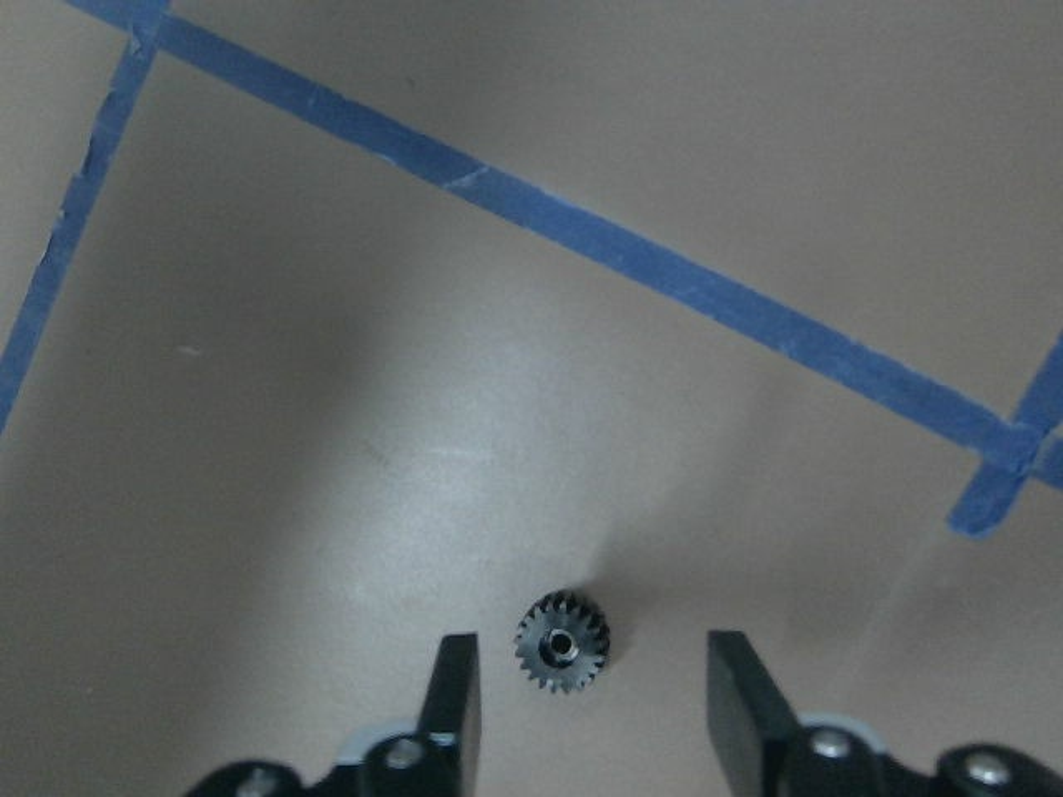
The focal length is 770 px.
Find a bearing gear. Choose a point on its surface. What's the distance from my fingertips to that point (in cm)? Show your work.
Where the fingertips would meet: at (591, 676), depth ≈ 16.0 cm
Bearing gear: at (562, 635), depth ≈ 18.5 cm
Ahead = object depth - fingertip depth = 18.5 - 16.0 = 2.5 cm
Right of the fingertips ≈ -0.5 cm
Down from the fingertips ≈ -0.1 cm
Distance = sqrt(ahead^2 + right^2 + down^2) = sqrt(2.5^2 + (-0.5)^2 + (-0.1)^2) = 2.6 cm
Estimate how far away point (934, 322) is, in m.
0.168
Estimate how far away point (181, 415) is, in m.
0.213
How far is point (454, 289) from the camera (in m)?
0.193
